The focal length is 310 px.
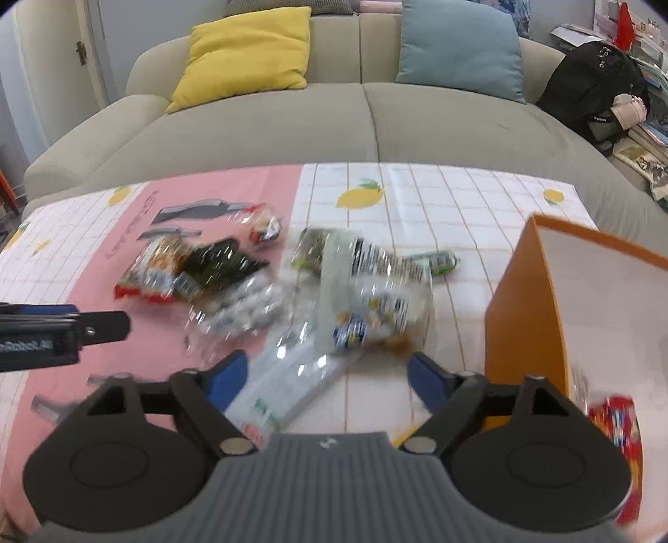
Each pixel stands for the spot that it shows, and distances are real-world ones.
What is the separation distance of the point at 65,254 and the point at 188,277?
0.985 feet

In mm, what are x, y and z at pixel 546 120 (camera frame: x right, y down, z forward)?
(607, -452, 633)

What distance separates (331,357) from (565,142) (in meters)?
0.759

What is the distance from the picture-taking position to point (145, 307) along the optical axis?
0.293 metres

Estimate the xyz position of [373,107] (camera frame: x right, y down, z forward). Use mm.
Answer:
(108, -427, 679)

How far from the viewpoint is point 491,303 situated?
0.255m

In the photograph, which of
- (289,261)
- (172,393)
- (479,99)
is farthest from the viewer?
(479,99)

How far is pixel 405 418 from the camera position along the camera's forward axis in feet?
0.696

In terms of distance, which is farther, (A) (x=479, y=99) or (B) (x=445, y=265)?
(A) (x=479, y=99)

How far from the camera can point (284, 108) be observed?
656 millimetres

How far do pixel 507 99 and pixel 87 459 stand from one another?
1.156 metres

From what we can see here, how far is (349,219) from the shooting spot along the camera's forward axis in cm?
37.3

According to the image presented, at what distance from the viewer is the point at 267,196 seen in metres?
0.417

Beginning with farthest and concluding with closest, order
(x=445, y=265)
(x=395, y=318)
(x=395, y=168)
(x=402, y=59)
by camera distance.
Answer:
(x=402, y=59) → (x=395, y=168) → (x=445, y=265) → (x=395, y=318)

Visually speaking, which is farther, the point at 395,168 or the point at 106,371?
the point at 395,168

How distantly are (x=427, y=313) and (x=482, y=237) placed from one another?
176mm

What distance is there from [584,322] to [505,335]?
12.0 centimetres

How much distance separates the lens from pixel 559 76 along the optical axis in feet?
2.130

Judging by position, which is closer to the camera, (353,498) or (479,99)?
(353,498)

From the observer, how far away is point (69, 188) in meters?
0.587

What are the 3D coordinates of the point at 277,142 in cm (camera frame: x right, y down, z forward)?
(-9.9, -26.5, 54.7)

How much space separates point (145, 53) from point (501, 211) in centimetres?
144.9

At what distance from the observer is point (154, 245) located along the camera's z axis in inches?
11.32
